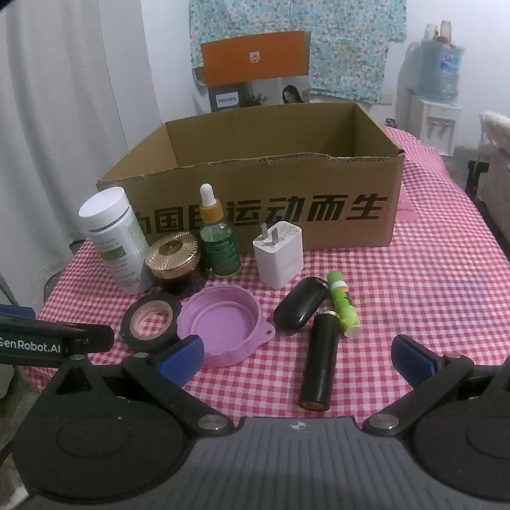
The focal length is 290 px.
1. Keeping the green tube where it is, which way must the white-capped bottle at (x=117, y=239) be moved to reach it, right or left? Answer in JSON.
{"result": "right"}
2. I need the glossy black oval case at (x=301, y=306) at the white-capped bottle at (x=117, y=239). Do I move it left or right in the picture? Answer in JSON.
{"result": "left"}
3. In comparison with the white-capped bottle at (x=117, y=239), is the black cylinder positioned left or right in the photo? Answer in JSON.
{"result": "right"}
4. With the ribbed gold lid at (x=173, y=255) as the reference, is the glossy black oval case at (x=301, y=306) to its left or right in the image? Answer in JSON.
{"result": "right"}
5. To get to the black cylinder, what vertical direction in the photo does the open brown cardboard box at (x=285, y=195) need to move in? Answer in JSON.
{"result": "down"}
6. For a robot that picked up the open brown cardboard box at (x=285, y=195), which way would it carry it to reach the ribbed gold lid at (x=173, y=255), left or right in the frame? Answer in JSON.
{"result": "left"}
7. As the image shows it, is the glossy black oval case at (x=301, y=306) left or right of the purple lid at (x=222, y=321)? Answer in JSON.
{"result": "right"}
